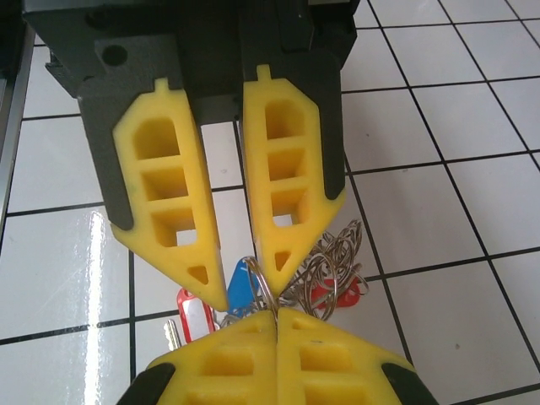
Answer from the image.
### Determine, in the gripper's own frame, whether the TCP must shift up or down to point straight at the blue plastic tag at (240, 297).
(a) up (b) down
b

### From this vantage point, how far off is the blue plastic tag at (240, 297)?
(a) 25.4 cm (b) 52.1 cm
a

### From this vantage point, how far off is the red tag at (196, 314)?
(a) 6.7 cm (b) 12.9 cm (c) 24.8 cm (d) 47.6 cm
c

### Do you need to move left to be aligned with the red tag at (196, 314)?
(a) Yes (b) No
a

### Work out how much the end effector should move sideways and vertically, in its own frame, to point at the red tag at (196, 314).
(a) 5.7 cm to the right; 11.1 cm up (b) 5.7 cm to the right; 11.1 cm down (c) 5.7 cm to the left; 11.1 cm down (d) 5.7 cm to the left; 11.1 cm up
c

